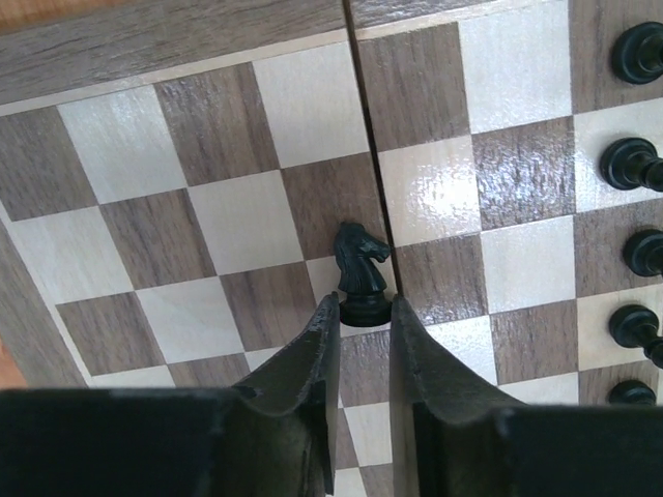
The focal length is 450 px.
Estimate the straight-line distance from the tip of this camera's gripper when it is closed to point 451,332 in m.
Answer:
0.032

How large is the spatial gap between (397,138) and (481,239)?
0.042 m

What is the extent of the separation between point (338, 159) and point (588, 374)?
119 millimetres

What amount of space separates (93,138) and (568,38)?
5.49 inches

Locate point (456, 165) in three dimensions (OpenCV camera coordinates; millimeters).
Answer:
(38, -25, 132)

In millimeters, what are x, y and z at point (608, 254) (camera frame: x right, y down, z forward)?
(91, 2, 138)

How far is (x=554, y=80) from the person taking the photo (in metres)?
0.121

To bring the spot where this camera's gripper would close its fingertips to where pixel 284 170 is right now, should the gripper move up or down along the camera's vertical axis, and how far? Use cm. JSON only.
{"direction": "up", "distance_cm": 4.2}

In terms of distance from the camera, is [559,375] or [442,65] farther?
[559,375]

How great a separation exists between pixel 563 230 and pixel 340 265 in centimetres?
7.2

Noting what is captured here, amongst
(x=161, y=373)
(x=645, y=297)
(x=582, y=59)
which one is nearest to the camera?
(x=582, y=59)

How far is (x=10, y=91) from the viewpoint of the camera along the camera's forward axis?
13.7 centimetres

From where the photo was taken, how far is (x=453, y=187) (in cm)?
13.5

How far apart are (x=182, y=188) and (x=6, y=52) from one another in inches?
2.29

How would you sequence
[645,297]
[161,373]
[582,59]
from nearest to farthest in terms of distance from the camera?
[582,59] → [645,297] → [161,373]

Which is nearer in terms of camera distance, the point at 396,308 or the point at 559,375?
the point at 396,308

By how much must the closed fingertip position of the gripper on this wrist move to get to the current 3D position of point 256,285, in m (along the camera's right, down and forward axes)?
(-0.037, -0.006, 0.004)

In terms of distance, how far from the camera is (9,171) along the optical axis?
0.146 metres

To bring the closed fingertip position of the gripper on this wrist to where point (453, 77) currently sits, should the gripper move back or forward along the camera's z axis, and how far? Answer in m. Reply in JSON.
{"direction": "back", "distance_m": 0.025}

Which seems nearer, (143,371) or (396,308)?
(396,308)

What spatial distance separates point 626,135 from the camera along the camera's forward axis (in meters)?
0.125

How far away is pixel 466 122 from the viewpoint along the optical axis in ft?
0.419

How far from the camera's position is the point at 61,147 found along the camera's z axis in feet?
0.464

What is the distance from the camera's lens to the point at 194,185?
142mm

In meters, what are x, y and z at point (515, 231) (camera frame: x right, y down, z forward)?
(0.059, -0.005, 0.138)

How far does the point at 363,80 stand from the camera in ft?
0.417

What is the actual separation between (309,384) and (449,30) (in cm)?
9.9
